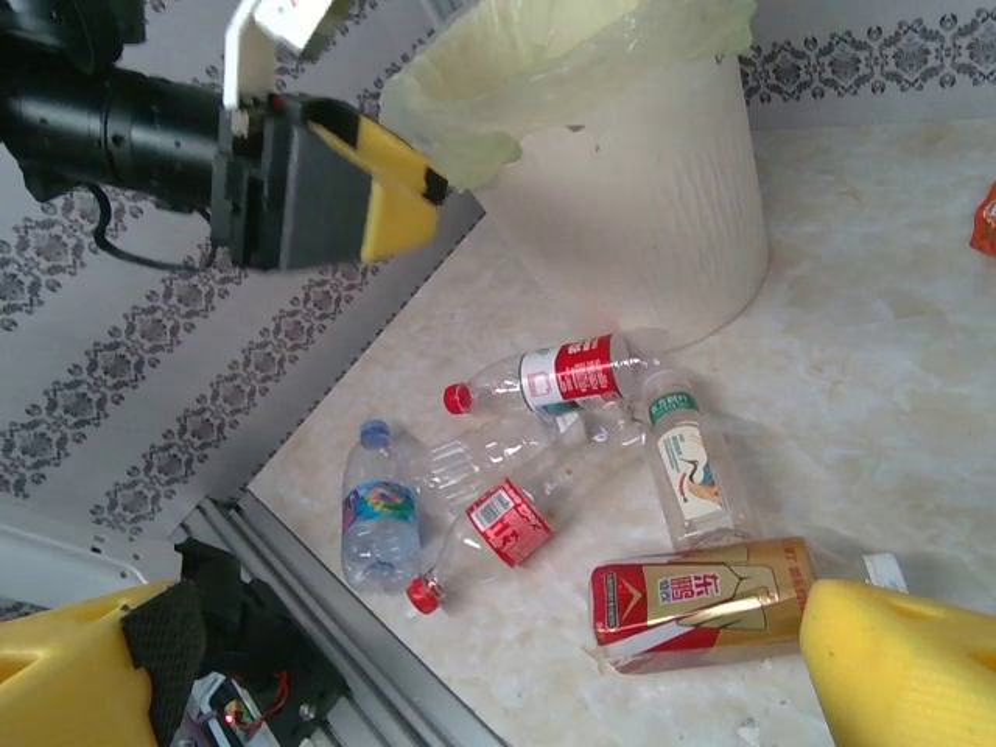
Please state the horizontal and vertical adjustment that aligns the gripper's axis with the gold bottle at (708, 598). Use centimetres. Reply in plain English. The alignment correction needed for the gold bottle at (708, 598) in the tool frame is 12.6 centimetres to the right and 20.4 centimetres down.
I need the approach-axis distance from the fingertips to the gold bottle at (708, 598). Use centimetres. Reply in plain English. In the gripper's forward direction, the gap from the tips to the gold bottle at (708, 598) measures 20.2 centimetres.
